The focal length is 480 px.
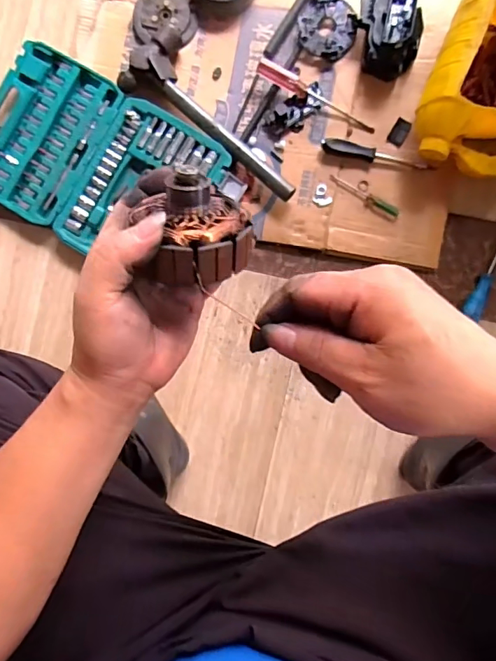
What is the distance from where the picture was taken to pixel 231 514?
0.740 meters

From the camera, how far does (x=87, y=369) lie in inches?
10.86

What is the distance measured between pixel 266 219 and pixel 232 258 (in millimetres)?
481

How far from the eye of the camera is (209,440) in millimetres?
754

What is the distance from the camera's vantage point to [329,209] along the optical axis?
2.446 feet

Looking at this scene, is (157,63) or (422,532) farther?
(157,63)

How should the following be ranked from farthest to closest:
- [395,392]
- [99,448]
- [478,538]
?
[478,538]
[99,448]
[395,392]

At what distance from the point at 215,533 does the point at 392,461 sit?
0.393m

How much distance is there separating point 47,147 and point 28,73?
0.129m

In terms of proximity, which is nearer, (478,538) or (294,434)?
(478,538)

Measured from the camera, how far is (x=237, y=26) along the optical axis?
787 millimetres

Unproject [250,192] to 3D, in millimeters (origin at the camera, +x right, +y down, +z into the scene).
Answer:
(3, -215, 756)

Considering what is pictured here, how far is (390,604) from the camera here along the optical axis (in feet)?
1.280

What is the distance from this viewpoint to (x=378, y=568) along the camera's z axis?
400 mm

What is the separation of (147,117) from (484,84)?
49.6cm

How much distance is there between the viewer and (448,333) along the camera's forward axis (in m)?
0.211

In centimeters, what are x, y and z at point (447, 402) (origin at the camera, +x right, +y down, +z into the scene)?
(8.7, 3.2, 21.2)

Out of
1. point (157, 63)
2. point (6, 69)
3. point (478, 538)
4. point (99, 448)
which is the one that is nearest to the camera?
point (99, 448)

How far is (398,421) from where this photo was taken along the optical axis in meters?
0.224

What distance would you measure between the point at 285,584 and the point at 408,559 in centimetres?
10.5

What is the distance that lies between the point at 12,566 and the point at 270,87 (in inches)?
28.98

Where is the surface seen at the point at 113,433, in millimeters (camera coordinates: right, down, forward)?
(-87, 67, 302)

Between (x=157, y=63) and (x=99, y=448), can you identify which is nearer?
(x=99, y=448)
